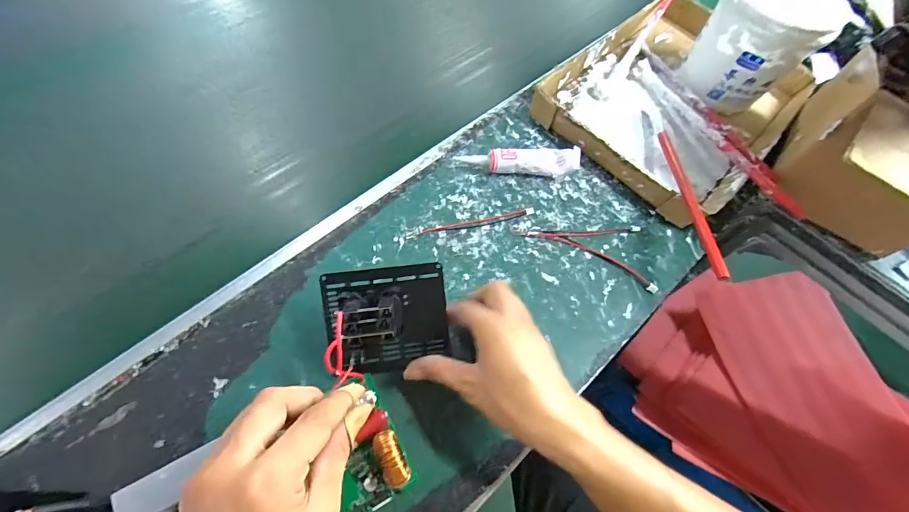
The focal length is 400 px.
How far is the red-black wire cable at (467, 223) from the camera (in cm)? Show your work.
Opposite edges: (415, 235), (533, 211)
True size ~ 12.5 cm
Size in pixels = sqrt((533 - 415)**2 + (235 - 211)**2) = 120 px
Depth = focal length * true size / size in pixels = 400 * 12.5 / 120 = 41.7 cm
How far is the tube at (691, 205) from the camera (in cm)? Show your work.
Opposite edges: (662, 131), (725, 281)
True size ~ 15.8 cm
Size in pixels = sqrt((725 - 662)**2 + (281 - 131)**2) = 163 px
Depth = focal length * true size / size in pixels = 400 * 15.8 / 163 = 38.8 cm
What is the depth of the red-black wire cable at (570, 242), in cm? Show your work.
Opposite edges: (515, 230), (655, 292)
True size ~ 15.9 cm
Size in pixels = sqrt((655 - 515)**2 + (292 - 230)**2) = 153 px
Depth = focal length * true size / size in pixels = 400 * 15.9 / 153 = 41.6 cm
